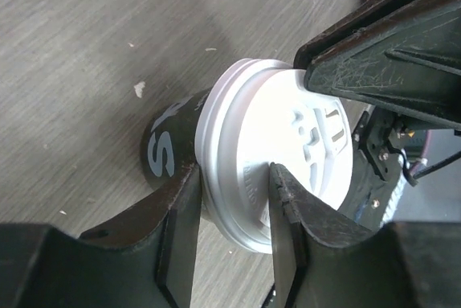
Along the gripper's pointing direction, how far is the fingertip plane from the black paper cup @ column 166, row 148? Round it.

Approximately 3 cm.

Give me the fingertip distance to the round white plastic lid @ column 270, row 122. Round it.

The fingertips are 3 cm from the round white plastic lid @ column 270, row 122.

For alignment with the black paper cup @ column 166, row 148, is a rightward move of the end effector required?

no

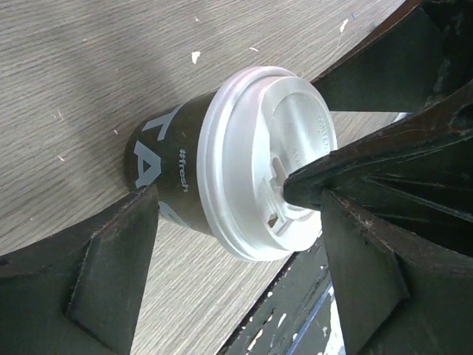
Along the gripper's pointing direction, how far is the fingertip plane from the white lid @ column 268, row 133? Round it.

Approximately 2 cm.

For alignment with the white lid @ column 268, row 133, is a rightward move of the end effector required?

yes

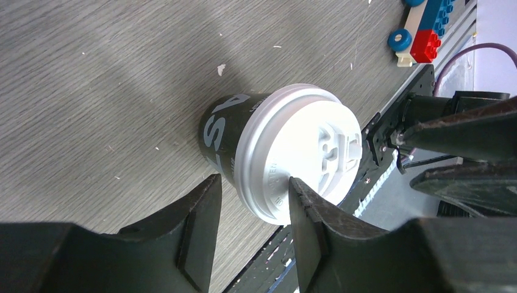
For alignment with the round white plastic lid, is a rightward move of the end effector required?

yes

